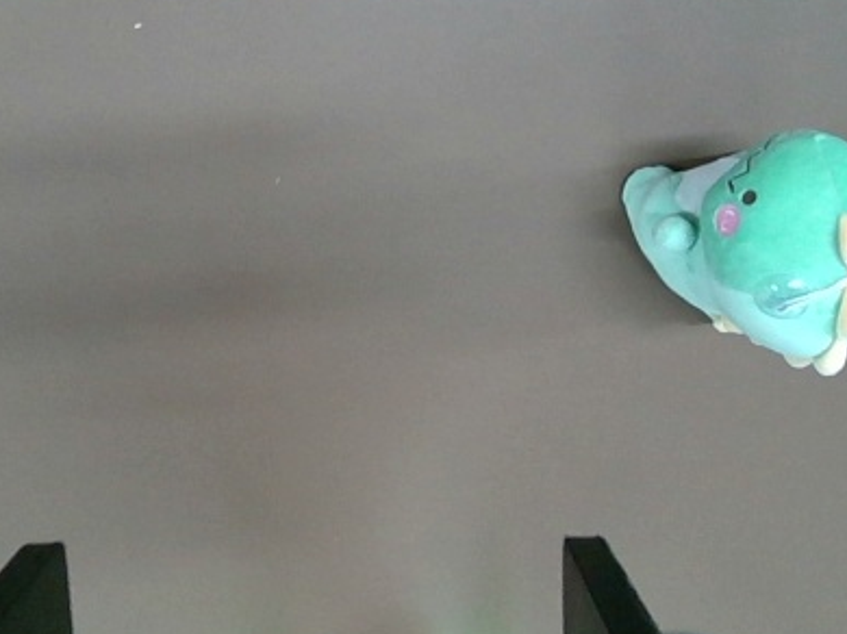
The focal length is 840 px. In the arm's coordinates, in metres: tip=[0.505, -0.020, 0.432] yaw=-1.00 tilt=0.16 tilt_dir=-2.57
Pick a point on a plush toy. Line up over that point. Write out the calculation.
Plush toy: pixel (780, 235)
Going straight down, the gripper lands at: (349, 164)
Error right in the picture ≈ 0.224 m
Error up in the picture ≈ -0.011 m
Picture right, in the arm's axes = (cos(yaw), sin(yaw)) = (cos(-1.00), sin(-1.00)) = (0.540, -0.841)
Picture up, in the arm's axes = (-sin(yaw), cos(yaw)) = (0.841, 0.540)
Move = error right * picture right + error up * picture up = 0.224 * (0.540, -0.841) + (-0.011) * (0.841, 0.540) = (0.112, -0.194) m
Target = tip + move = (0.505, -0.020) + (0.112, -0.194) = (0.617, -0.214) m
Length of the move = sqrt(0.112^2 + (-0.194)^2) = 0.224 m
Lined up to begin with (within 0.02 m)? 0.224 >= 0.02, so no
